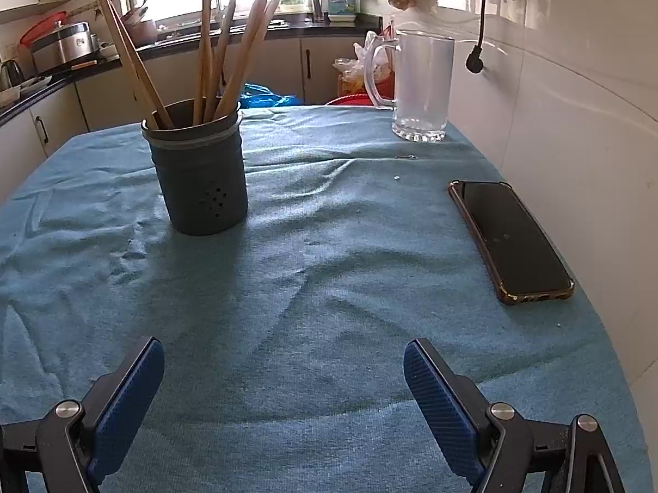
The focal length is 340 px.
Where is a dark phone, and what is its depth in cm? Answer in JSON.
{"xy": [527, 271], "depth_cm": 21.6}
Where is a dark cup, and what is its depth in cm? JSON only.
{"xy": [200, 163], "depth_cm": 24.0}
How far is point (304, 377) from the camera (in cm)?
18.3
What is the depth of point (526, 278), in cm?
21.1
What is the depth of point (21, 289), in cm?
24.4
